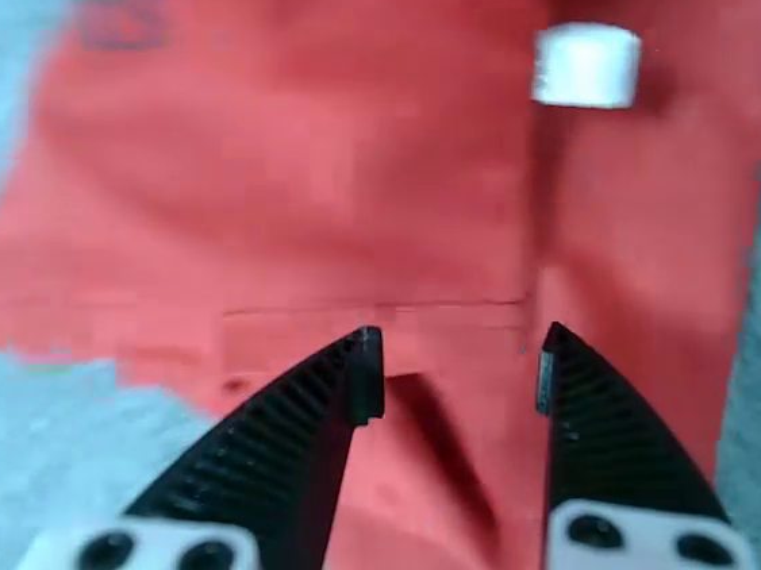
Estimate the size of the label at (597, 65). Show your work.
Real span ≈ 2.4 cm
Endpoints: (534, 62), (638, 67)
Apparent span = √((638 - 534)² + (67 - 62)²) = 104 px
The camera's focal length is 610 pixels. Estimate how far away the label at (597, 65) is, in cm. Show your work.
Depth = focal length × real span / apparent span = 610 × 2.4 / 104 = 14.1 cm
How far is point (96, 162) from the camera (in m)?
0.165
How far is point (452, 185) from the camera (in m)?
0.155
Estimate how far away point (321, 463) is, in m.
0.097
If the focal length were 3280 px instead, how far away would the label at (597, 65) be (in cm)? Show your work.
Depth = focal length × real span / apparent span = 3280 × 2.4 / 104 = 75.7 cm
